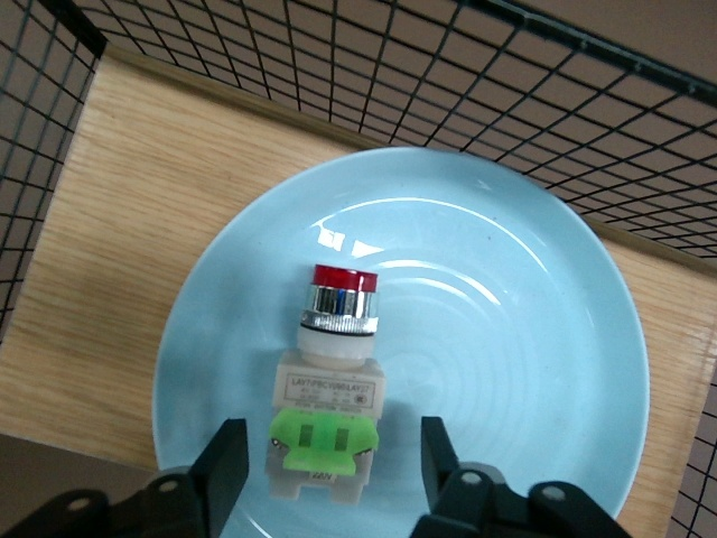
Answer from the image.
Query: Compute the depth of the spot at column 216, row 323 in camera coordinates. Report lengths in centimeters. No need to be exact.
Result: 16 centimeters
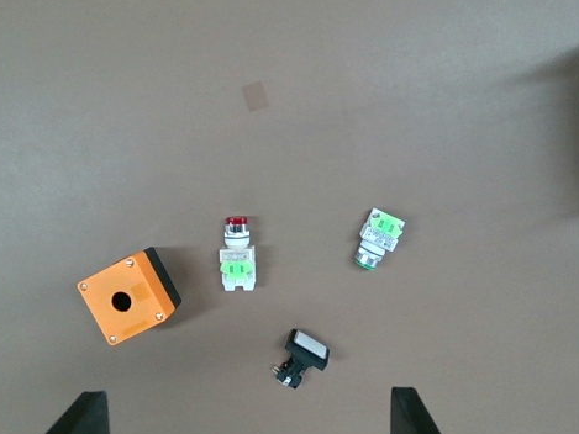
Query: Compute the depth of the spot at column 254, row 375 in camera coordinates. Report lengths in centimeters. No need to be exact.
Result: 57 centimeters
